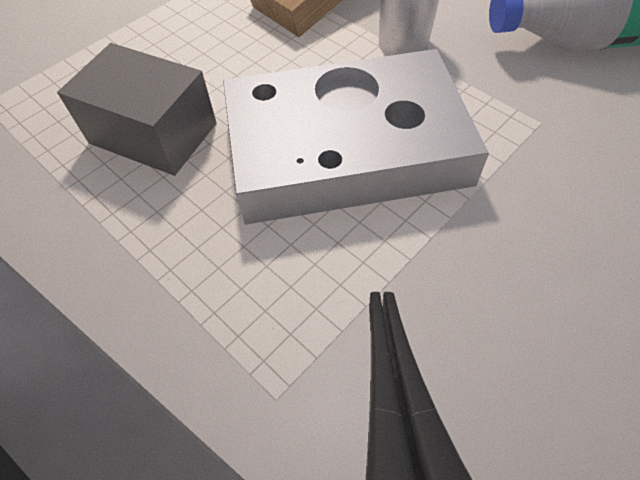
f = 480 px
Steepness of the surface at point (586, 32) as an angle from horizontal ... 86°
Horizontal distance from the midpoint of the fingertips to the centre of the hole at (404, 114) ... 17.1 cm
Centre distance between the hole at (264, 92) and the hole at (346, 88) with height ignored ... 5.5 cm
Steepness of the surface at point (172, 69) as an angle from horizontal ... 0°
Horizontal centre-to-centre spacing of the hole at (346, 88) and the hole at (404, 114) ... 4.4 cm
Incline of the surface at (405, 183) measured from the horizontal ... 90°
